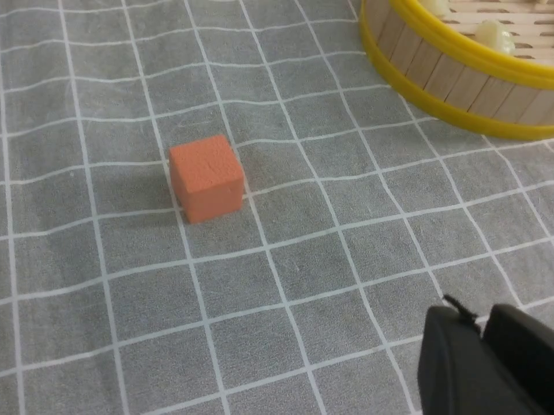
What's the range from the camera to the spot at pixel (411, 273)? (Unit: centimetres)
Estimated at 32.2 cm.
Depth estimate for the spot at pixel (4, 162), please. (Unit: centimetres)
32.0 cm or so.
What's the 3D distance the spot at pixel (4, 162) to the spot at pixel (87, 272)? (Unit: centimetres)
My estimate is 9.4 cm.
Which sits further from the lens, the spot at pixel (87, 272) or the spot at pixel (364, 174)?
The spot at pixel (364, 174) is farther.
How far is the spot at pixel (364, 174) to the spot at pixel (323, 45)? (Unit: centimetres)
About 13.0 cm, straight-line.
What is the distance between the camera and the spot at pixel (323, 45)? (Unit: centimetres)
The camera is 42.6 cm from the spot at pixel (323, 45).
